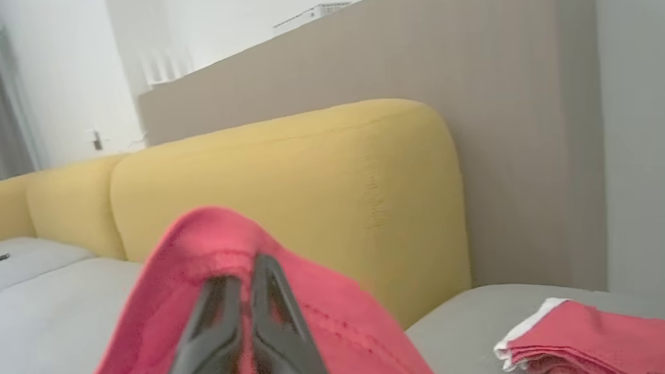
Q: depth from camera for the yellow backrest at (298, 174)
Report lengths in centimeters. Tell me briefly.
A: The range from the camera to the yellow backrest at (298, 174) is 85.4 cm.
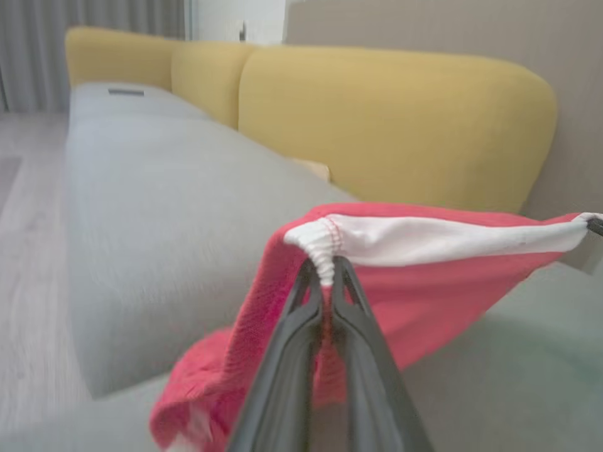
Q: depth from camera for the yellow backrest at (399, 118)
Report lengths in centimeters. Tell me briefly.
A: The range from the camera to the yellow backrest at (399, 118) is 66.7 cm.
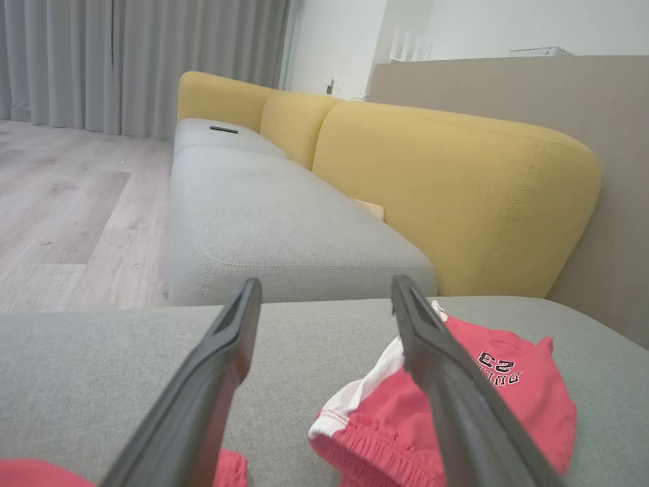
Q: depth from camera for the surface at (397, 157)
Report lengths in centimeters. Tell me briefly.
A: The range from the camera to the surface at (397, 157) is 103.7 cm.
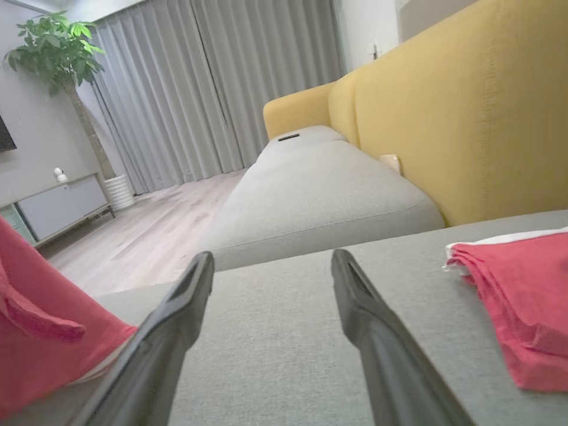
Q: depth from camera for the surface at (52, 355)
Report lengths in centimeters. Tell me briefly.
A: The range from the camera to the surface at (52, 355) is 23.1 cm.
